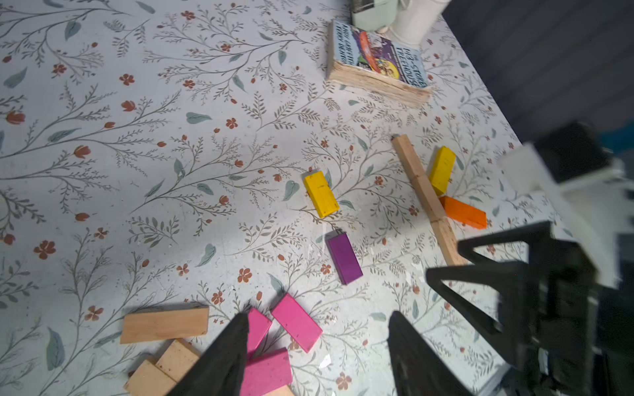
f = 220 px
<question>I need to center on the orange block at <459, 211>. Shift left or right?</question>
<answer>Right, that's it.</answer>
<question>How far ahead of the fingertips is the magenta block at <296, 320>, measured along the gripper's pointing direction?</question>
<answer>10.7 cm more.</answer>
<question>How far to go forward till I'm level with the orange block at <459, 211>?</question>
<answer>That'd be 26.5 cm.</answer>
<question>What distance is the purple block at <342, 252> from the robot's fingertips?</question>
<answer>Distance is 20.7 cm.</answer>
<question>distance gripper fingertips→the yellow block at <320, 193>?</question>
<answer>Roughly 22.7 cm.</answer>
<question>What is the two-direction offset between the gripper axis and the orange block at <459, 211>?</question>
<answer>The in-plane displacement from the gripper axis to the orange block at <459, 211> amounts to 24.3 cm to the right and 10.3 cm down.</answer>
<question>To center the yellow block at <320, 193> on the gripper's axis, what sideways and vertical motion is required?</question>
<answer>Aligning the claw with the yellow block at <320, 193> in the end effector's frame takes 0.6 cm to the right and 5.0 cm down.</answer>
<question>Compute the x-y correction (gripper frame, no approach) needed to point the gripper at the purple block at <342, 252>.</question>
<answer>The in-plane displacement from the gripper axis to the purple block at <342, 252> amounts to 3.4 cm to the right and 10.9 cm down.</answer>
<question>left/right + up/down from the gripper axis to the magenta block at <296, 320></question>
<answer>Move 2.4 cm to the left and 14.8 cm down.</answer>
